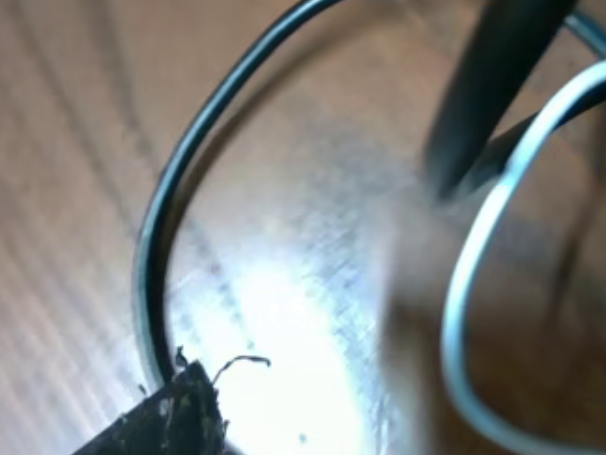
[request] What's the camera's distance to the spot at pixel (60,117)?
A: 172 mm
B: 93 mm
[reply] A
[request] How far away from the viewer does the spot at pixel (6,133) sit?
A: 321 mm
B: 177 mm
[reply] B
[request] How much distance separates the camera from the spot at pixel (189,135)?
A: 78 mm
B: 20 mm
C: 39 mm
D: 156 mm
[reply] D
[request] How far does the camera sit from the spot at pixel (15,92)?
A: 177 mm
B: 88 mm
C: 44 mm
D: 22 mm
[reply] A
